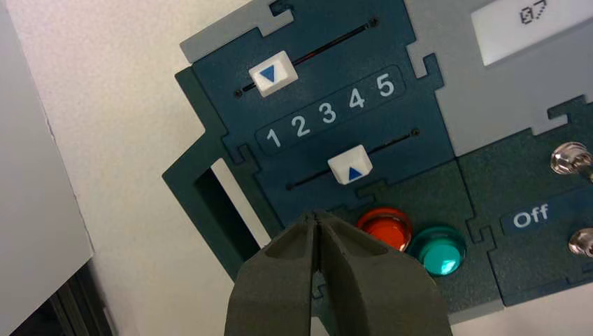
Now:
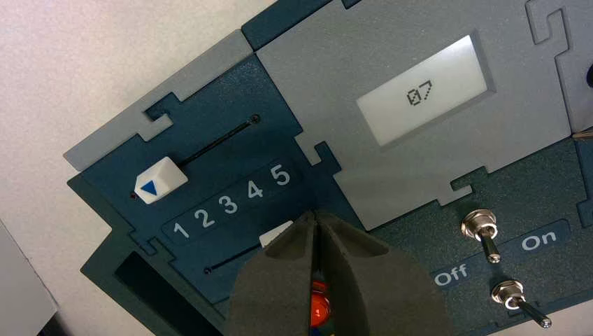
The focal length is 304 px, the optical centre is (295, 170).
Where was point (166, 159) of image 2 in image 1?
[282, 53]
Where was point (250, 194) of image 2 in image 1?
[351, 104]
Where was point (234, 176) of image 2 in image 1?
[340, 83]
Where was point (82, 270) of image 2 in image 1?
[164, 176]
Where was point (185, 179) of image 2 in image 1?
[296, 77]
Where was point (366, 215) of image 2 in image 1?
[459, 138]
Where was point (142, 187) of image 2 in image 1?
[261, 72]
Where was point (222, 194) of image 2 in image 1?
[323, 101]
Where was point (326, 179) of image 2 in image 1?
[428, 94]
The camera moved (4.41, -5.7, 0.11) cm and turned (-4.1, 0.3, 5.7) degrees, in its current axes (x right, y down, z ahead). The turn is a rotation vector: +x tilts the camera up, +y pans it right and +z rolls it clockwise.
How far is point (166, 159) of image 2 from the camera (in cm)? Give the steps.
Same point in image 1: (282, 53)
Lens distortion: small
Corrected for the turn = (282, 53) rotated by (4.1, -0.3, -5.7) degrees = (267, 29)
Disparity in y = 29 - 159 = -130 px
Pixels from centre = 29 - 170 = -141 px
Depth = (focal length × move down - pixels from centre × move ahead) / disparity = (304 × (-5.7) - (-141) × 0.11) / (-130) = (-1732.8 - (-15.51)) / (-130) = -1717.29 / (-130) = 13.2 cm
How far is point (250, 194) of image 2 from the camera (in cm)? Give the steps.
Same point in image 1: (351, 104)
Lens distortion: small
Corrected for the turn = (351, 104) rotated by (4.1, -0.3, -5.7) degrees = (342, 76)
Disparity in y = 76 - 194 = -118 px
Pixels from centre = 76 - 170 = -94 px
Depth = (focal length × move down - pixels from centre × move ahead) / disparity = (304 × (-5.7) - (-94) × 0.11) / (-118) = (-1732.8 - (-10.34)) / (-118) = -1722.46 / (-118) = 14.6 cm
